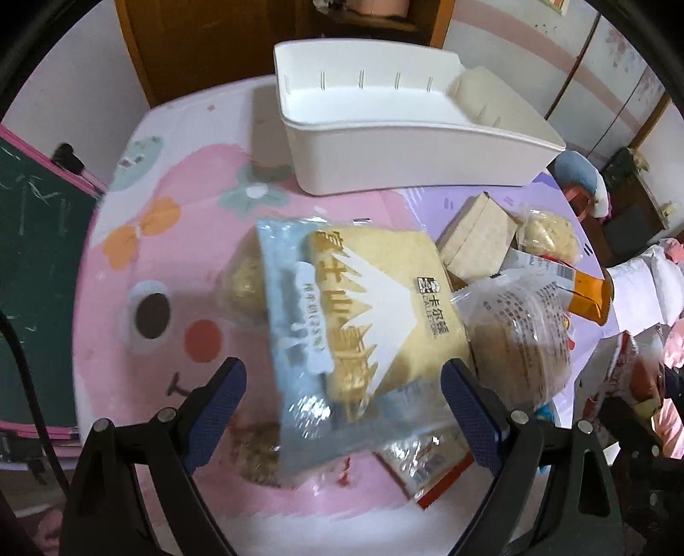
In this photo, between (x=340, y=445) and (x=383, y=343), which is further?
(x=383, y=343)

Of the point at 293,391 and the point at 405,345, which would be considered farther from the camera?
the point at 405,345

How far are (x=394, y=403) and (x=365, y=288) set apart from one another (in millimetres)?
64

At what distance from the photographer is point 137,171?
24.8cm

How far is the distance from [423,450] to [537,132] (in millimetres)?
376

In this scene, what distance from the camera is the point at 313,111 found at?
0.949 feet

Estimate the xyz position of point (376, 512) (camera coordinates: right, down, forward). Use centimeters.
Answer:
(2.7, 16.5, 14.2)

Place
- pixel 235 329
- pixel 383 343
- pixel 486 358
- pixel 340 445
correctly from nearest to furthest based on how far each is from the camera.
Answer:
pixel 340 445
pixel 383 343
pixel 486 358
pixel 235 329

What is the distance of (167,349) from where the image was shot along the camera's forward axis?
0.177 meters

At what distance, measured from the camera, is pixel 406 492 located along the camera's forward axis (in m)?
0.148

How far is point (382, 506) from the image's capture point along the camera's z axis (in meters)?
0.144

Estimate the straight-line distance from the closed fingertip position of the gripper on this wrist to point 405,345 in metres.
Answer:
0.037

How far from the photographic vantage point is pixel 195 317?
0.188 metres

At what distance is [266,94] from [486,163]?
325 millimetres

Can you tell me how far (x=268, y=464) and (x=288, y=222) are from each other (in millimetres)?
152

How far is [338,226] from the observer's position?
16.2 cm

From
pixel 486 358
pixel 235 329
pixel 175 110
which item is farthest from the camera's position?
pixel 175 110

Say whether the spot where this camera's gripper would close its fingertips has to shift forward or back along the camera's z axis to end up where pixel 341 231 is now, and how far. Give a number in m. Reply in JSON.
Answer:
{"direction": "forward", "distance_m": 0.029}

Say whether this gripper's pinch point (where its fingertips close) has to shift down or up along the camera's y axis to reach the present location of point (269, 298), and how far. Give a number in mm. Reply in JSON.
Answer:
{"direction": "up", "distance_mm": 30}

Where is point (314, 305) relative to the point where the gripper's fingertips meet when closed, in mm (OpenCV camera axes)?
(-13, -27, 0)

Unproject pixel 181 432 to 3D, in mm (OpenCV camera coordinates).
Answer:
(-49, 44, 61)

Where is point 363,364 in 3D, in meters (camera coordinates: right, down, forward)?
(0.011, 0.036, 0.124)

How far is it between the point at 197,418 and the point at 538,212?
0.321 metres

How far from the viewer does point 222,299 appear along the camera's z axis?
166 mm

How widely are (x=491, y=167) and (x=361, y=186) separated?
14.4cm

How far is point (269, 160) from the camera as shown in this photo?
251mm

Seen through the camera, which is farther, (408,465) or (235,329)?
(235,329)
